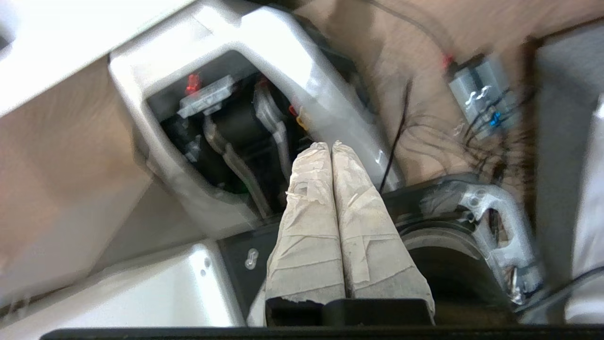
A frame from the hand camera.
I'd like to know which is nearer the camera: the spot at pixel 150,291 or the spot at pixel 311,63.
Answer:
the spot at pixel 150,291
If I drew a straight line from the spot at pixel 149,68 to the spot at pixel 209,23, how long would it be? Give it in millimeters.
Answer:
152 mm
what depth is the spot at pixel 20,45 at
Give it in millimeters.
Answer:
402 mm
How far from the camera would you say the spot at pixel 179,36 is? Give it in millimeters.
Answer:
504 mm
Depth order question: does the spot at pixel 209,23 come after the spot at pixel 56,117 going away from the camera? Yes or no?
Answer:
no
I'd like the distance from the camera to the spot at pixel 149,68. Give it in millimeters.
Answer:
550 mm
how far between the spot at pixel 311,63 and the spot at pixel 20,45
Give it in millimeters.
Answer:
414 mm
